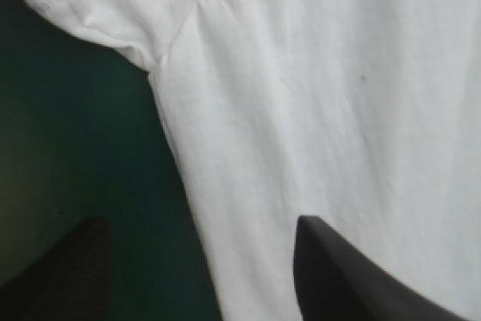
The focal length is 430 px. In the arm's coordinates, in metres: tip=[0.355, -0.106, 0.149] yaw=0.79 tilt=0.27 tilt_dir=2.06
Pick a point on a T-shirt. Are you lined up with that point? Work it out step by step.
T-shirt: at (317, 103)
Spot straight below the gripper: (192, 189)
Error right in the image ≈ 0.057 m
Error up in the image ≈ 0.037 m
Image right, in the arm's axes = (cos(yaw), sin(yaw)) = (cos(0.79), sin(0.79)) = (0.704, 0.710)
Image up, in the arm's axes = (-sin(yaw), cos(yaw)) = (-0.710, 0.704)
Move = error right × image right + error up × image up = 0.057 × (0.704, 0.710) + 0.037 × (-0.710, 0.704) = (0.014, 0.067) m
New position = tip + move = (0.355, -0.106) + (0.014, 0.067) = (0.369, -0.039) m
Length of the move = √(0.014² + 0.067²) = 0.068 m
Lined up (within 0.02 m)? 0.068 ≥ 0.02, so no
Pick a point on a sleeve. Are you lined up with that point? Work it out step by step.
Sleeve: at (94, 0)
Spot straight below the gripper: (192, 189)
Error right in the image ≈ -0.037 m
Error up in the image ≈ 0.080 m
Image right, in the arm's axes = (cos(yaw), sin(yaw)) = (cos(0.79), sin(0.79)) = (0.704, 0.710)
Image up, in the arm's axes = (-sin(yaw), cos(yaw)) = (-0.710, 0.704)
Move = error right × image right + error up × image up = -0.037 × (0.704, 0.710) + 0.080 × (-0.710, 0.704) = (-0.083, 0.030) m
New position = tip + move = (0.355, -0.106) + (-0.083, 0.030) = (0.272, -0.076) m
Length of the move = √((-0.083)² + 0.030²) = 0.088 m
Lined up (within 0.02 m)? 0.088 ≥ 0.02, so no
